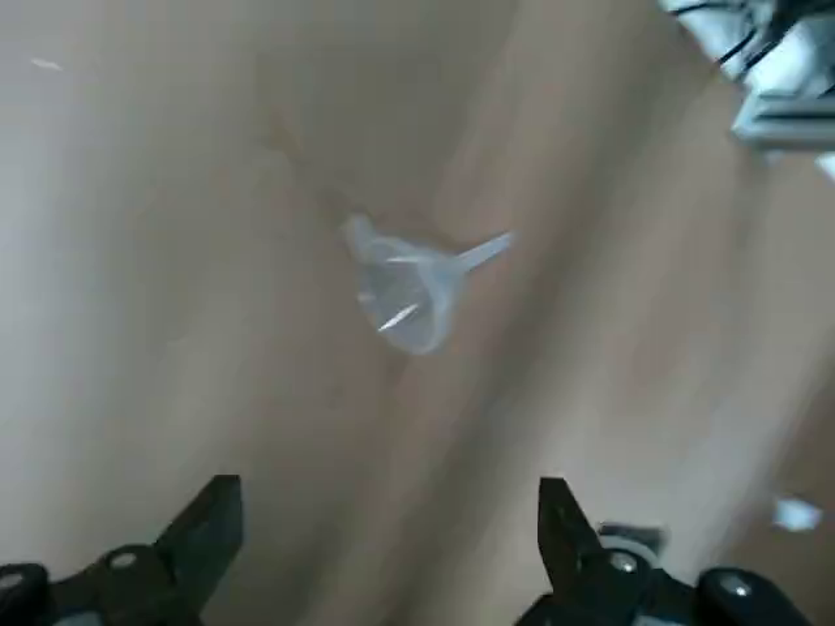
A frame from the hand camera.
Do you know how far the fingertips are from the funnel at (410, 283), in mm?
262
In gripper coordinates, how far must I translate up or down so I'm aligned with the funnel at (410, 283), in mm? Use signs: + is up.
48
